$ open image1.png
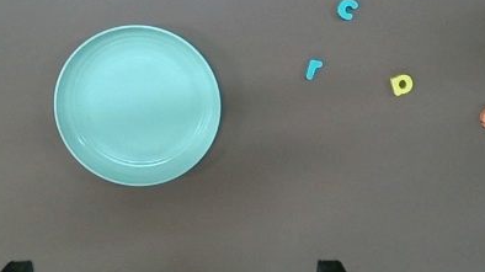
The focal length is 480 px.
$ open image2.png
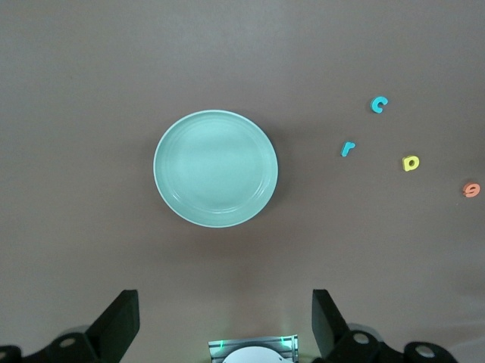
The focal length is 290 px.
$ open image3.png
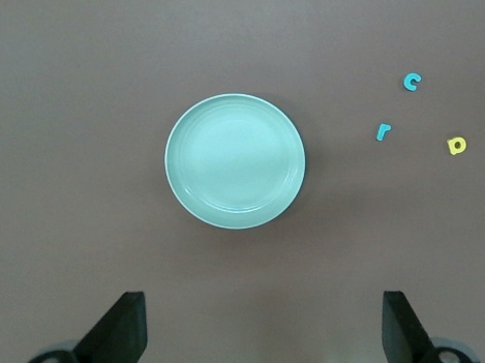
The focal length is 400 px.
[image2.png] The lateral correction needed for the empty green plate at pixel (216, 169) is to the left.
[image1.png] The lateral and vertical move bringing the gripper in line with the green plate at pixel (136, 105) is 78 millimetres to the left and 7 millimetres up.
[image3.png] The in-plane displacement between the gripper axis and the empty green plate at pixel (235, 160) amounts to 72 millimetres to the left and 7 millimetres up.
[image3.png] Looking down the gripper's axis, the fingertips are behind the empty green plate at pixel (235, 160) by 426 millimetres.
